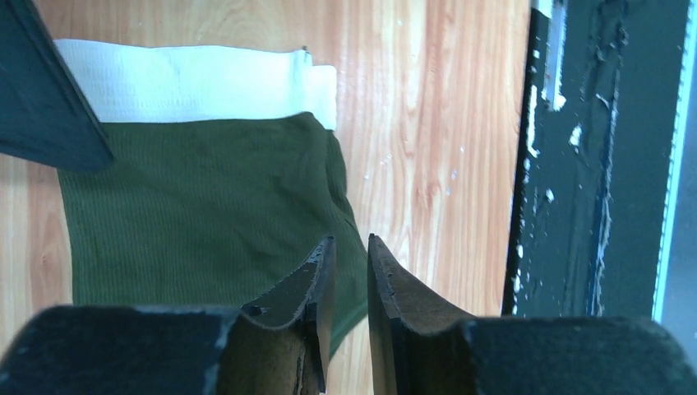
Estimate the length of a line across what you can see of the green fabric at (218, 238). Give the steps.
Physical size ≈ 14.9 cm
Opposite edges: (71, 246), (357, 231)
Apparent size = √((357 − 71)² + (246 − 231)²) = 286 px
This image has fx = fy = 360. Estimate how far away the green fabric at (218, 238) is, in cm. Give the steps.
Distance from the camera = focal length × physical size ÷ apparent size = 360 × 14.9 ÷ 286 = 18.8 cm
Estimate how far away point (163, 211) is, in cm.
18.3
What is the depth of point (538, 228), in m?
0.24
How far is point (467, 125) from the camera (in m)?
0.22
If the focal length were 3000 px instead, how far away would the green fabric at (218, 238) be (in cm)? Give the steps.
Distance from the camera = focal length × physical size ÷ apparent size = 3000 × 14.9 ÷ 286 = 156.3 cm
